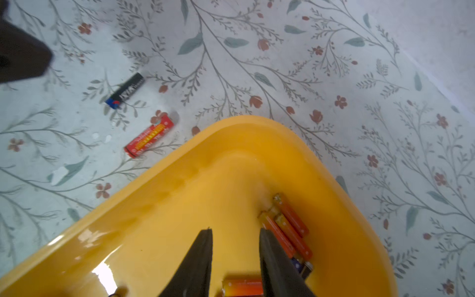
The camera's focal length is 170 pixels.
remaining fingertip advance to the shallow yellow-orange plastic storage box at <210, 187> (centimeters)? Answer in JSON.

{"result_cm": 6.5}

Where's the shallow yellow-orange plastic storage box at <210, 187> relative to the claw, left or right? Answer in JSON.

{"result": "left"}

